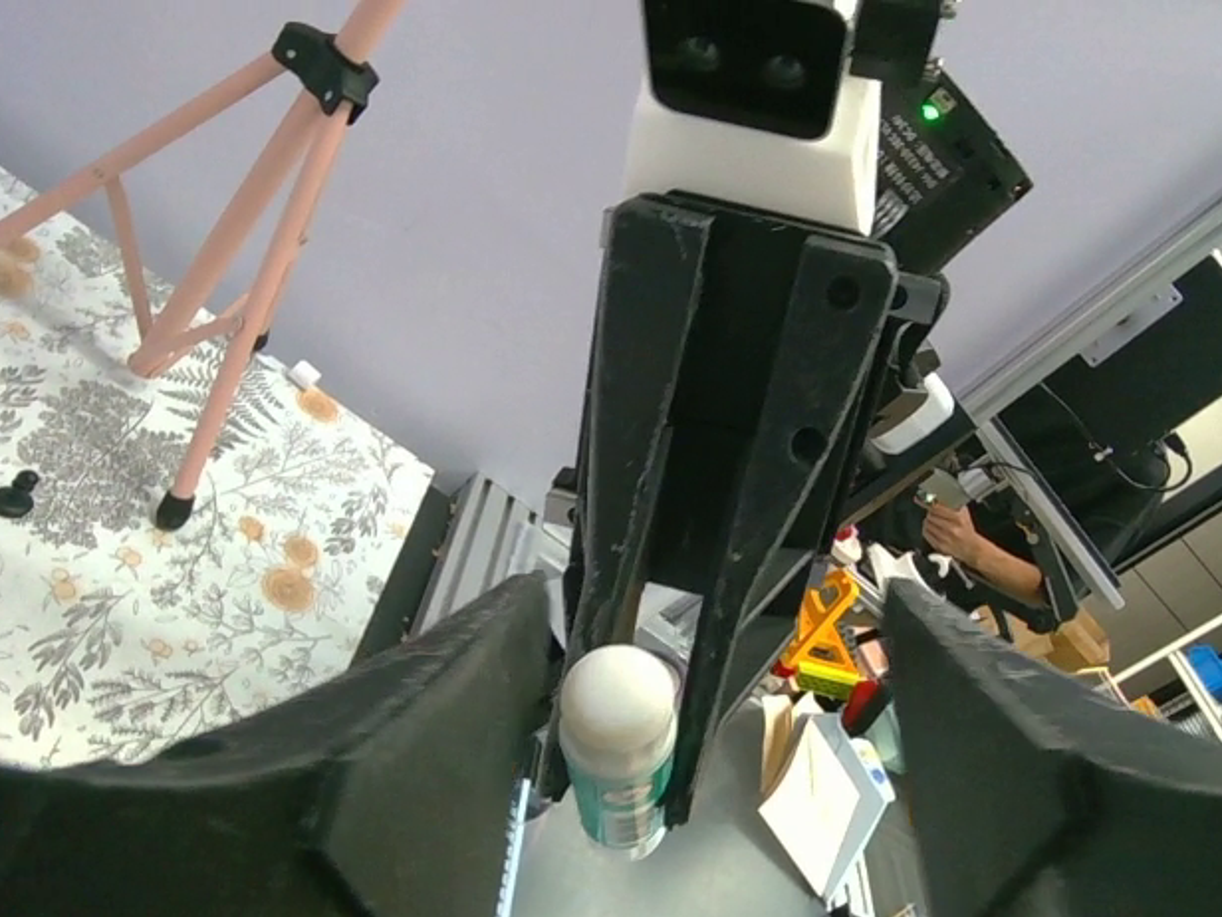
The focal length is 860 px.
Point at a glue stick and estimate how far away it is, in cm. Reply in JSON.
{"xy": [621, 685], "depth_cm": 13.1}
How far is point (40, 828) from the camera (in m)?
0.043
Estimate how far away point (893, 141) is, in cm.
24.5
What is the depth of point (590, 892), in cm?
66.0
